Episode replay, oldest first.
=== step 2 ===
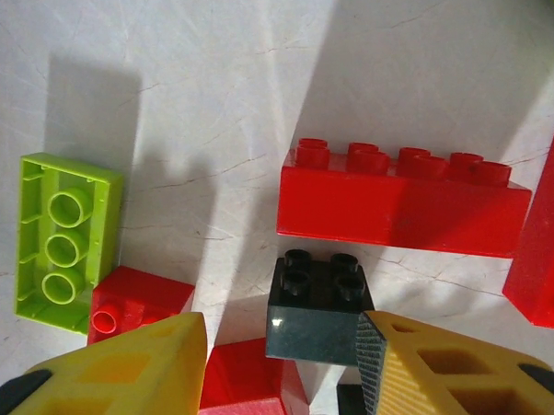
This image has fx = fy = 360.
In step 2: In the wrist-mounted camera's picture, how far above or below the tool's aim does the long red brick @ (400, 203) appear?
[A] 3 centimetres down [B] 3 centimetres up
[B]
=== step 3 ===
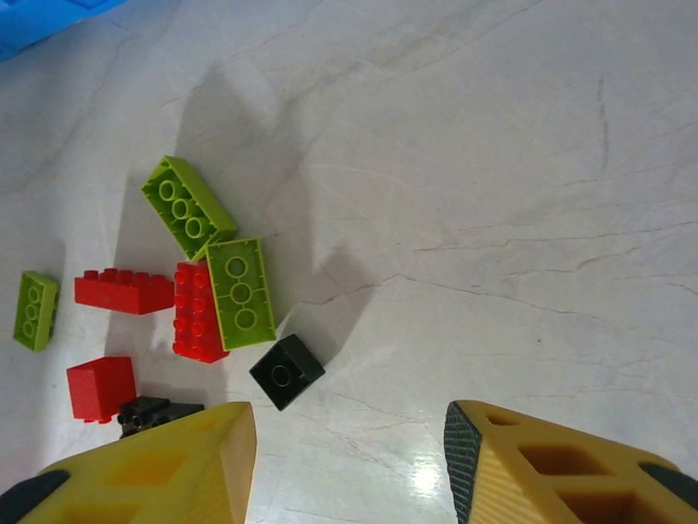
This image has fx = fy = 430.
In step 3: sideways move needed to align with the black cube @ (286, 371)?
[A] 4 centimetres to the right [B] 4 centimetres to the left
[B]
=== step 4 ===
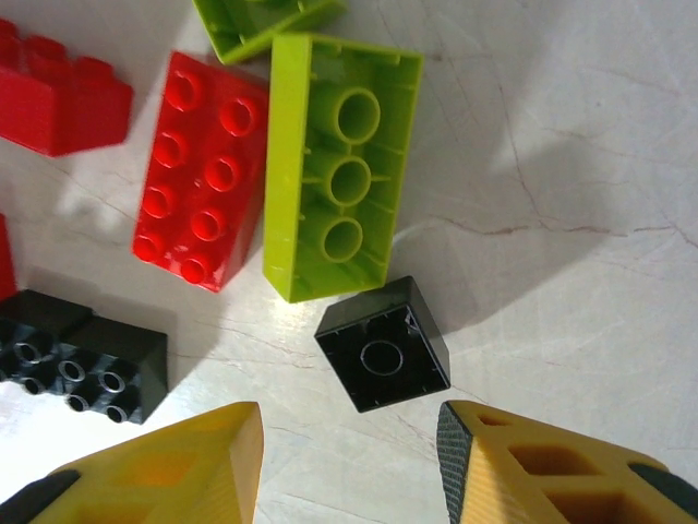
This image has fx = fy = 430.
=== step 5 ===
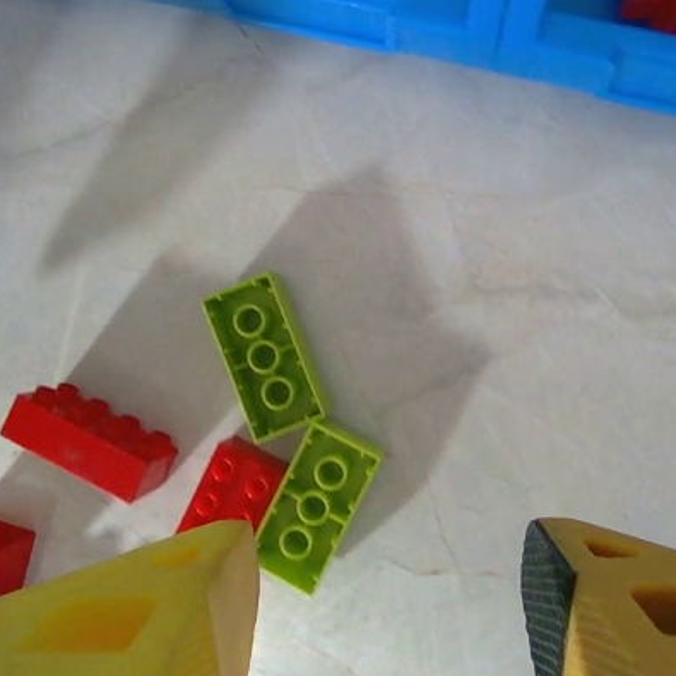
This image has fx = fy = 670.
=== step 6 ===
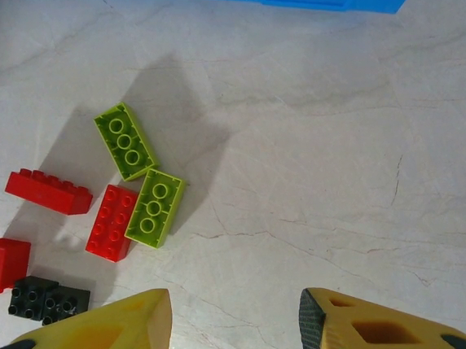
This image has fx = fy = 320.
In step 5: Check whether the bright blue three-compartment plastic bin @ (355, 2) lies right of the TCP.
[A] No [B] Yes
[A]
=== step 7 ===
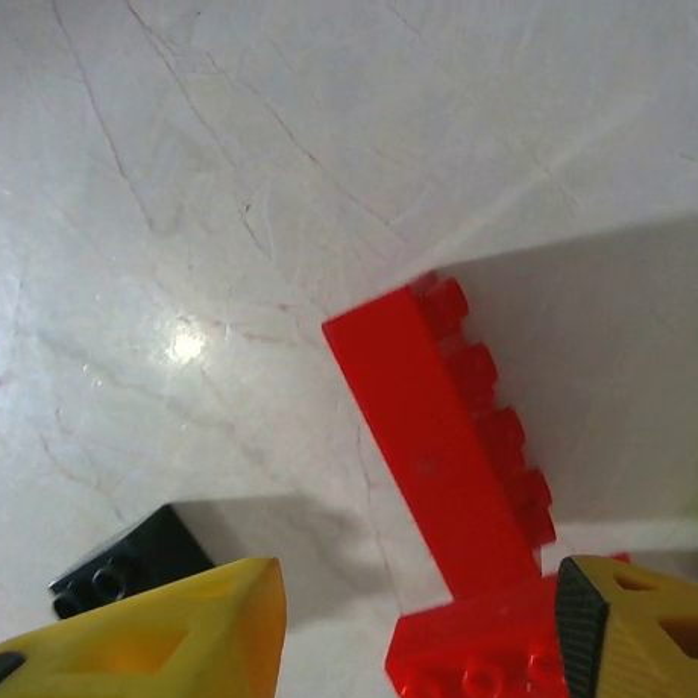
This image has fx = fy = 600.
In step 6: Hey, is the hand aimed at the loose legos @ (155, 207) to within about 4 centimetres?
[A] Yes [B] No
[B]
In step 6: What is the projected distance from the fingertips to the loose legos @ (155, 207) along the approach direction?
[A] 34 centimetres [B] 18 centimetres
[B]
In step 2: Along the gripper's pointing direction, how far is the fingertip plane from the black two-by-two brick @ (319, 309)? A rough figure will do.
1 centimetre
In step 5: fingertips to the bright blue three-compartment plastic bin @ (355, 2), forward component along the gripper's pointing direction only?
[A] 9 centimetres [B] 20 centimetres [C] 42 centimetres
[B]
